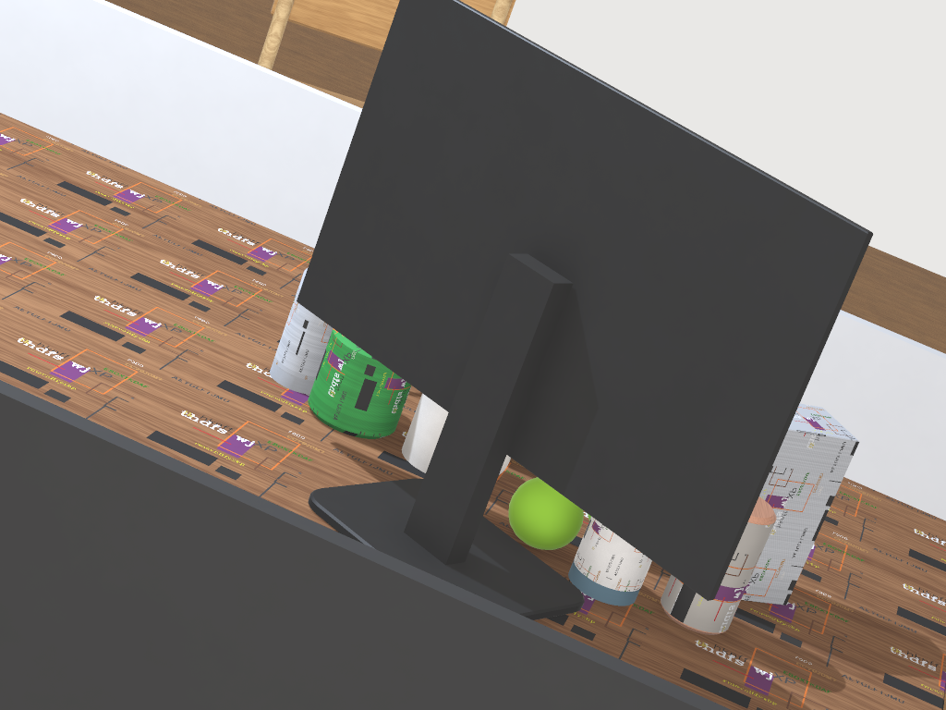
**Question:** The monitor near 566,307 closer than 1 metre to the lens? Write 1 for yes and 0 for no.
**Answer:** 0

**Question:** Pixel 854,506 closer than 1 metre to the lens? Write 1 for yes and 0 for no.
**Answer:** 0

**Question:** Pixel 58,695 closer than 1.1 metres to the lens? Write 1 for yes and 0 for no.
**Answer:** 0

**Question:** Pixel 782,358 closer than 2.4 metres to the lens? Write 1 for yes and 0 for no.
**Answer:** 1

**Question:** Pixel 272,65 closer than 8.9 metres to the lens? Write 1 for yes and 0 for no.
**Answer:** 1

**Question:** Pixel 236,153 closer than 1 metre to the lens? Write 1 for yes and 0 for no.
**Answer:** 0

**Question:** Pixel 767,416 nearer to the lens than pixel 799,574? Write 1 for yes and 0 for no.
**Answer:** 1

